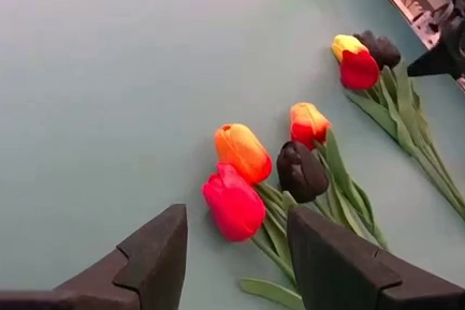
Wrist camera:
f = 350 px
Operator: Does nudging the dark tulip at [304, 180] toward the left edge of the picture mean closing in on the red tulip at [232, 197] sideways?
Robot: yes
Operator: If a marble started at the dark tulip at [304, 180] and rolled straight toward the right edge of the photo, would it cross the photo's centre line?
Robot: no
